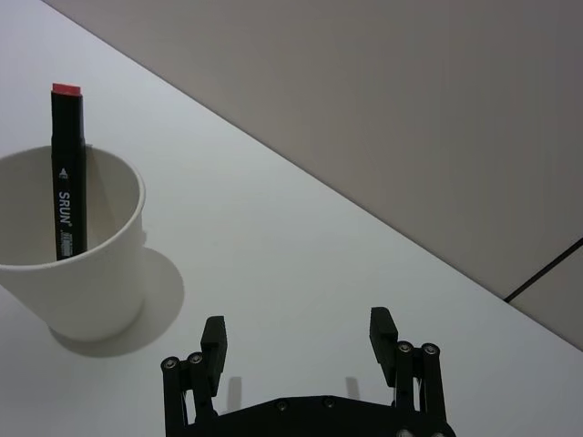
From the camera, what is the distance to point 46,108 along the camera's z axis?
410mm

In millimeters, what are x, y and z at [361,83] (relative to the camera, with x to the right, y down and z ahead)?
(60, -114, 301)

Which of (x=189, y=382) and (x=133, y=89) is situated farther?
(x=133, y=89)

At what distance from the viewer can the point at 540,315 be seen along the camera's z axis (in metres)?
0.314

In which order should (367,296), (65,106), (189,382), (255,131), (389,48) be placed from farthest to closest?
1. (255,131)
2. (367,296)
3. (389,48)
4. (65,106)
5. (189,382)

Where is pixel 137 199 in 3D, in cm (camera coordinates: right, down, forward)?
(-8.6, -1.1, 20.2)

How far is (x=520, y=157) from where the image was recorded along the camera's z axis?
0.252 metres

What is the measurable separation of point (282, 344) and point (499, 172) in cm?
21.3

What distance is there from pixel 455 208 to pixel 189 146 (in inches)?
10.99

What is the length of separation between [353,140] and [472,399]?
23.9 centimetres

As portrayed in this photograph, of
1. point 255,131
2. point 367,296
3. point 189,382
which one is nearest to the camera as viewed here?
point 189,382

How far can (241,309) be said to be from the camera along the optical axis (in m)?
0.298

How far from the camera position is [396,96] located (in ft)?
0.941

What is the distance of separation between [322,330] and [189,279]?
0.121m

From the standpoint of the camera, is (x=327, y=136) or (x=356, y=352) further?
(x=327, y=136)

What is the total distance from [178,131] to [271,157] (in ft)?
0.368

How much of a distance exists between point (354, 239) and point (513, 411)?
18.4cm

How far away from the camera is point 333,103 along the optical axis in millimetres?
330

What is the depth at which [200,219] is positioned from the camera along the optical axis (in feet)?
1.137

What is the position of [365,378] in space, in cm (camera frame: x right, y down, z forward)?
(5.8, 12.4, 27.7)

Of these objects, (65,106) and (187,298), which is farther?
(187,298)

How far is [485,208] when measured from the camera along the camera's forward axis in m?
0.291

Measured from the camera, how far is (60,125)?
0.621 ft
